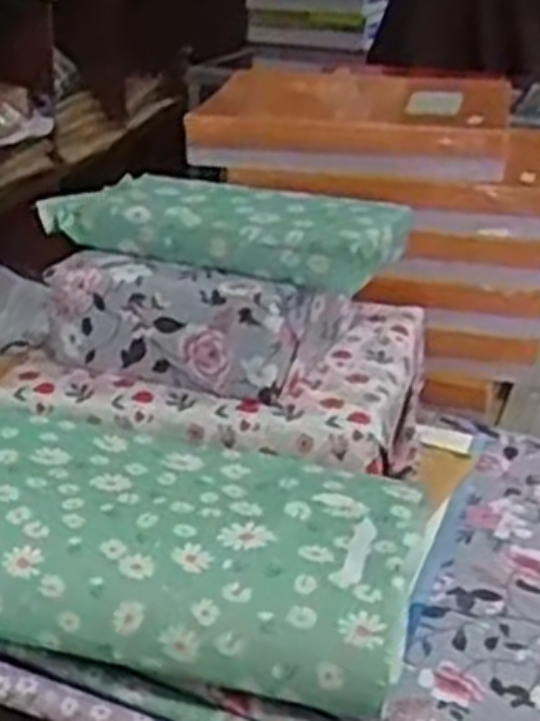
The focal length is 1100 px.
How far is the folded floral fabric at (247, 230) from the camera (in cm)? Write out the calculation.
Edge pixels: (35, 208), (404, 253)
Real size ≈ 21.2 cm
Size in pixels = √((404 − 35)² + (253 − 208)²) = 372 px
Distance from the camera = focal length × real size ÷ size in pixels = 1100 × 21.2 ÷ 372 = 62.7 cm
